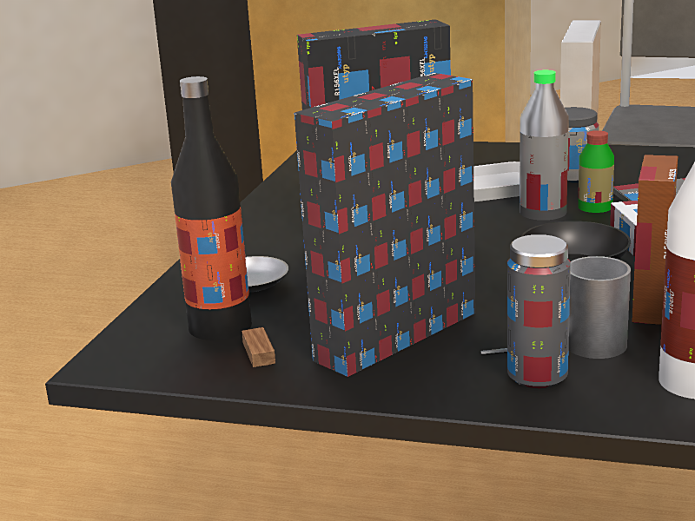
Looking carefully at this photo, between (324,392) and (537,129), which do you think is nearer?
(324,392)

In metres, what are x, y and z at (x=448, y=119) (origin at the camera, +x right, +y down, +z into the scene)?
(0.110, -0.154, 1.210)

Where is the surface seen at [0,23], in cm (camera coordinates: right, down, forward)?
(-135.2, -92.6, 432.7)

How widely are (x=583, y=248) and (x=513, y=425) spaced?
0.451 meters

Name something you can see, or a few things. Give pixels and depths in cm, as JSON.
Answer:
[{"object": "block", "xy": [258, 347], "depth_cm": 123.9}, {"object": "bottle", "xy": [208, 225], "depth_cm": 124.7}]

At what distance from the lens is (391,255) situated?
1199 millimetres

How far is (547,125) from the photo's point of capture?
155.5cm

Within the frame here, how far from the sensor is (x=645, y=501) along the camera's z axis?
7.550 ft

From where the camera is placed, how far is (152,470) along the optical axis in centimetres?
251.5

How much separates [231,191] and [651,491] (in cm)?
144.4

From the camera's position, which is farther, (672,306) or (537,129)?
(537,129)

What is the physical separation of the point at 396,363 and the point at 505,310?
0.183m

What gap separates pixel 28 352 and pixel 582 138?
1.925 meters

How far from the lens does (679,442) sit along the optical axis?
1045mm

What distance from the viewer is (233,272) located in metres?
1.279

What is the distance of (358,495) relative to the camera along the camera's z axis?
7.803 ft

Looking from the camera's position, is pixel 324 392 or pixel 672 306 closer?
pixel 672 306

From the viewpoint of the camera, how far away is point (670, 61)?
578.6 cm
